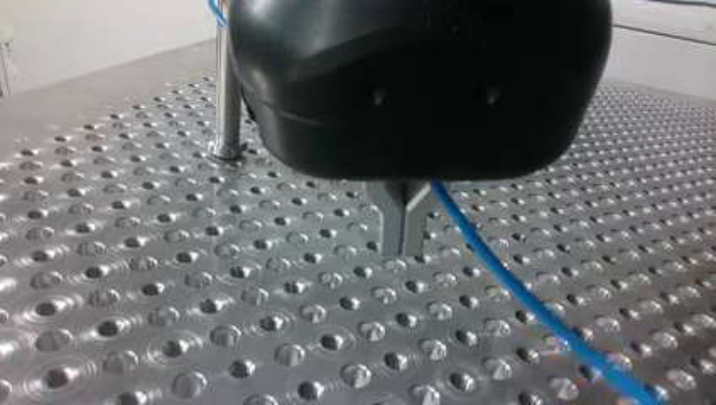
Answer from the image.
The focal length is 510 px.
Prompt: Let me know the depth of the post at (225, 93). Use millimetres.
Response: 243 millimetres

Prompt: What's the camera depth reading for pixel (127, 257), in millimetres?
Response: 177 millimetres

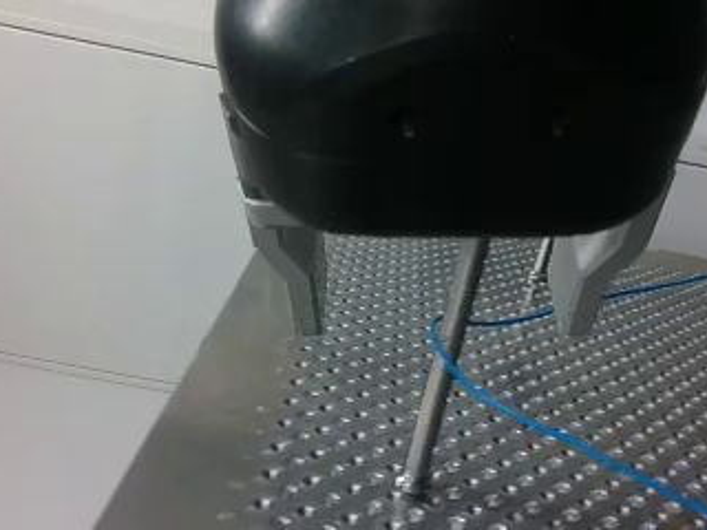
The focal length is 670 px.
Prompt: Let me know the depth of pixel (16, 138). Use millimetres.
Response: 1244 millimetres

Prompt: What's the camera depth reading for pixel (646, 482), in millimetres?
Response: 351 millimetres

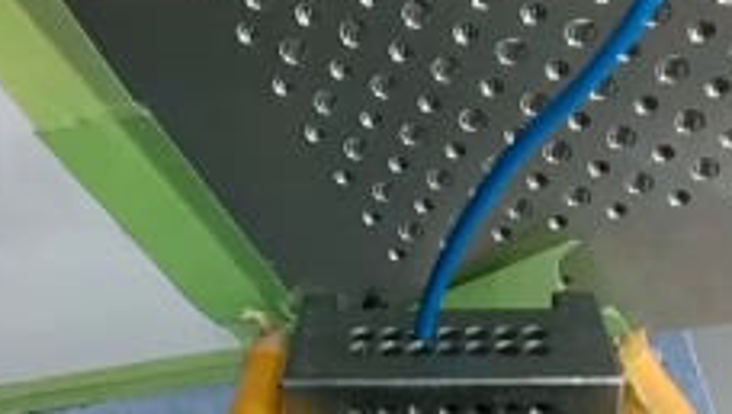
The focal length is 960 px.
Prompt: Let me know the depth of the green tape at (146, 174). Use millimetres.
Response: 338 millimetres

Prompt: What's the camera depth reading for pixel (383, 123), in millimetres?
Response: 301 millimetres

